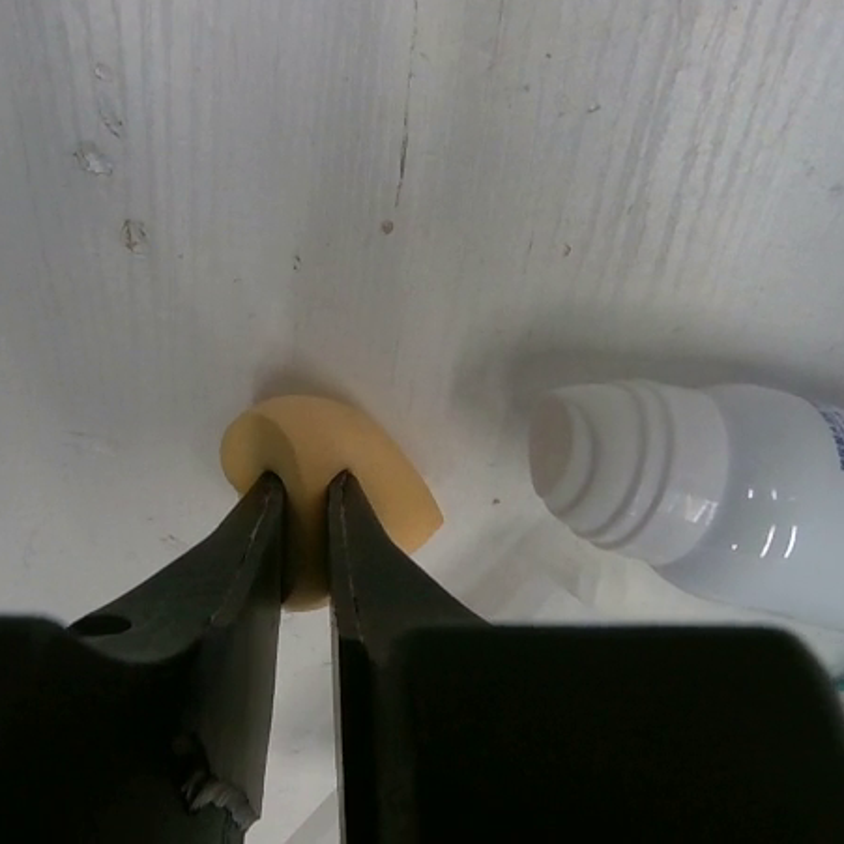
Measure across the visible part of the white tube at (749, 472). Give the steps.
Actual size ≈ 4.1 cm
Endpoints: (713, 599), (773, 390)
Apparent size = √((773 - 713)² + (599 - 390)²) = 217 px
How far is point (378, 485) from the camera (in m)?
0.150
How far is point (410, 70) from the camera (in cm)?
12.3
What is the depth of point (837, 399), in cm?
15.8
